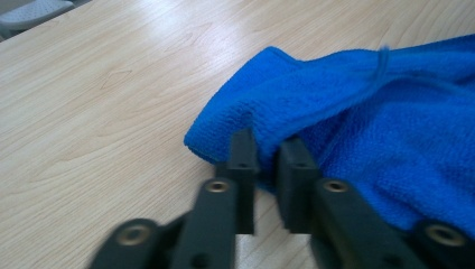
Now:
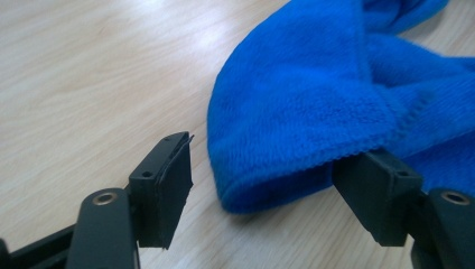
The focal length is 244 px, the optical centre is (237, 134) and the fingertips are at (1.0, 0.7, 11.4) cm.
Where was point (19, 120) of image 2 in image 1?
[19, 194]
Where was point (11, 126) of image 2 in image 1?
[11, 201]
